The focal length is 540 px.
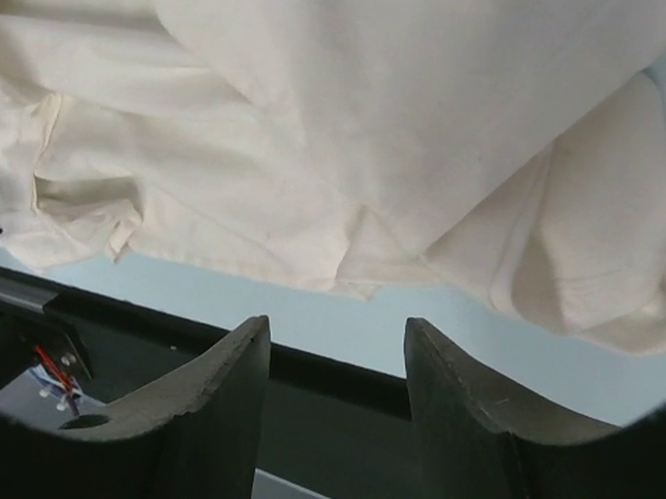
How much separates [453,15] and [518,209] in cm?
6.6

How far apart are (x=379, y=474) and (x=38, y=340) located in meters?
0.371

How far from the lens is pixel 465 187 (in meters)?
0.181

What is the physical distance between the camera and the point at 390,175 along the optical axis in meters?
0.195

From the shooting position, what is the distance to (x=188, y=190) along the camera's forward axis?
305 mm

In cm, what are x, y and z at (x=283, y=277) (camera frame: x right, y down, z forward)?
(-2.9, 1.7, 31.6)

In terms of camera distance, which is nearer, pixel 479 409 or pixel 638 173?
pixel 479 409

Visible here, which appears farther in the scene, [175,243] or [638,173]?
[175,243]

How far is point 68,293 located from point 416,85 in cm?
42.2

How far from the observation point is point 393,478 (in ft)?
1.220

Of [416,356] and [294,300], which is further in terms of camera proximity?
[294,300]

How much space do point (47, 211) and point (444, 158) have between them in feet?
1.022

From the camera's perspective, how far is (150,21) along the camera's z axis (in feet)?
0.862

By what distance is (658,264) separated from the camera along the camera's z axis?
17.7cm

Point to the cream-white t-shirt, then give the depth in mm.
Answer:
(347,94), 196 mm

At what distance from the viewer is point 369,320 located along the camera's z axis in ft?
0.996

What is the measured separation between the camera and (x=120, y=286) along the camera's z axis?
425mm

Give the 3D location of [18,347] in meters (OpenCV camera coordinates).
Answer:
(-0.313, 0.097, 0.539)
